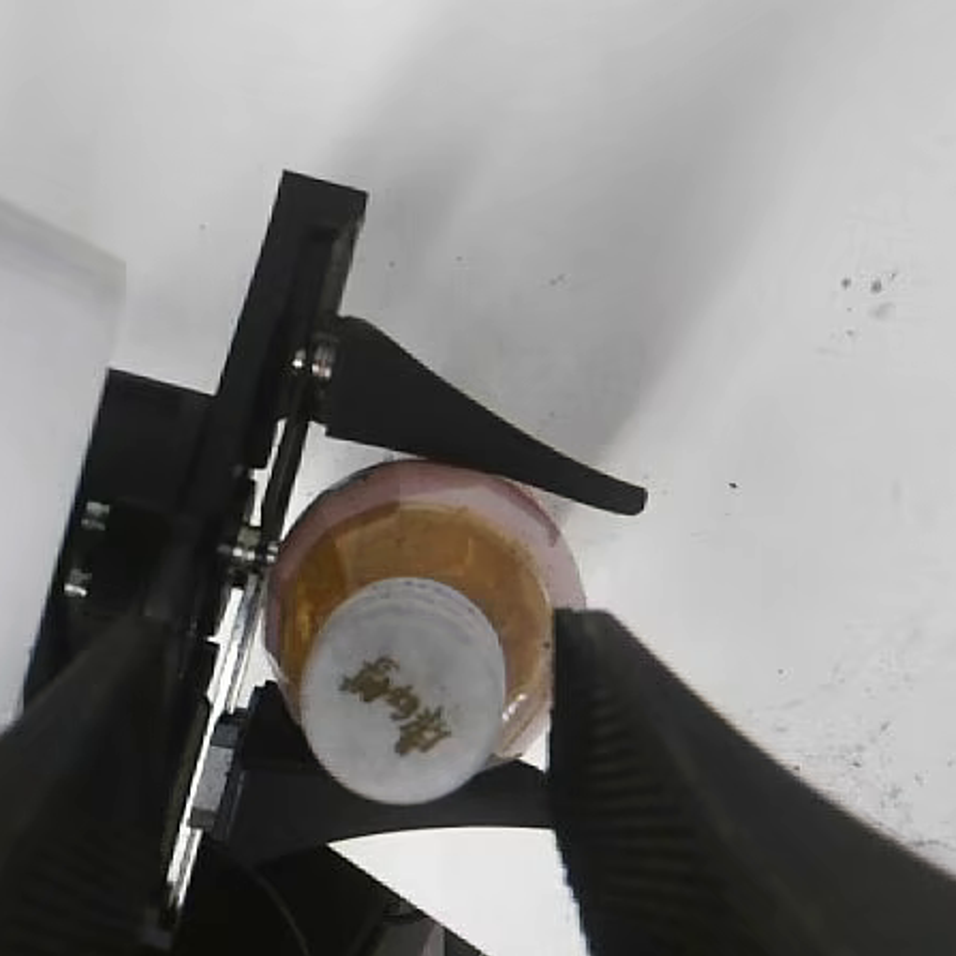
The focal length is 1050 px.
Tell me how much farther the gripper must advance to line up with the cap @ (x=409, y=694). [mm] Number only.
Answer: 24
